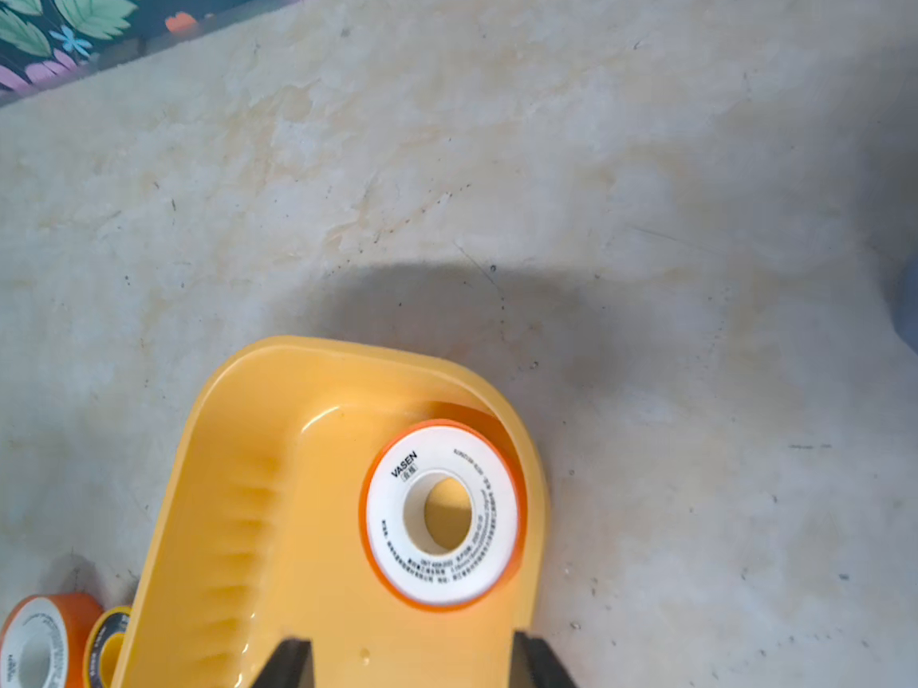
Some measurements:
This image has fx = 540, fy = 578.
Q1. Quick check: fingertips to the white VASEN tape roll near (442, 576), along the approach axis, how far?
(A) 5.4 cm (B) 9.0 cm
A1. (B) 9.0 cm

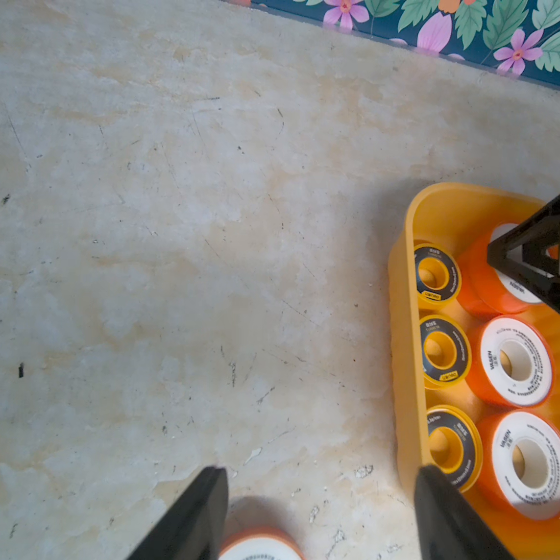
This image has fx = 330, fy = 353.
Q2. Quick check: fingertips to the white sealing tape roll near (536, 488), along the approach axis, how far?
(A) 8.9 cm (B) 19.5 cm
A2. (A) 8.9 cm

